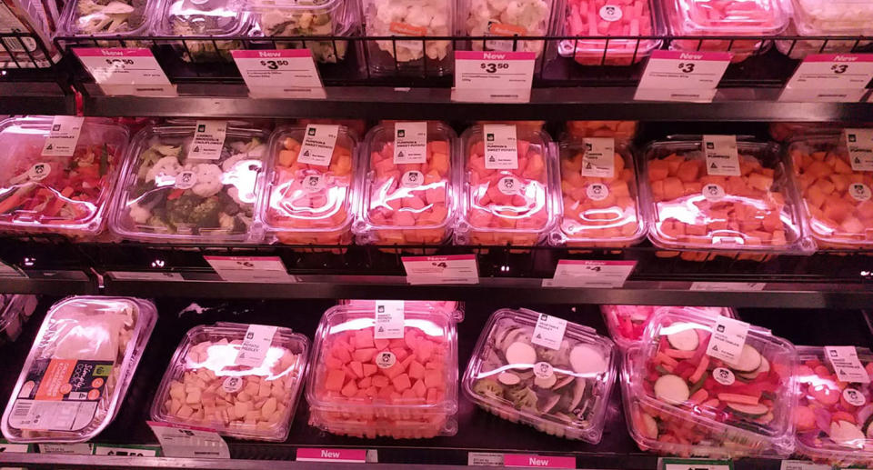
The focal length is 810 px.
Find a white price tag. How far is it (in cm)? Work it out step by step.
Position in the image: (125, 71)
Edge pixels: (73, 51), (175, 87)
Size in the image = √((175 − 73)² + (87 − 51)²) = 108 px
Actual size ≈ 10.8 cm
Depth = focal length × actual size / size in the image = 810 × 10.8 / 108 = 81.0 cm
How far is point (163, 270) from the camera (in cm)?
96.4
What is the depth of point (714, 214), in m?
0.93
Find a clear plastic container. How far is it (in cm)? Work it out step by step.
Position in the image: (717, 386)
Edge pixels: (640, 352), (793, 423)
Size in the image = √((793 − 640)² + (423 − 352)²) = 169 px
Actual size ≈ 21.2 cm
Depth = focal length × actual size / size in the image = 810 × 21.2 / 169 = 101.6 cm
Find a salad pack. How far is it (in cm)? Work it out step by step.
Position in the image: (235, 381)
Edge pixels: (155, 395), (304, 372)
Size in the image = √((304 − 155)² + (395 − 372)²) = 151 px
Actual size ≈ 19.8 cm
Depth = focal length × actual size / size in the image = 810 × 19.8 / 151 = 106.2 cm
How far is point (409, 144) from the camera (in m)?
0.95
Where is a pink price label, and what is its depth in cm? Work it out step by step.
Position in the image: (538, 461)
Edge pixels: (503, 459), (575, 463)
Size in the image = √((575 − 503)² + (463 − 459)²) = 72 px
Actual size ≈ 9.2 cm
Depth = focal length × actual size / size in the image = 810 × 9.2 / 72 = 103.5 cm
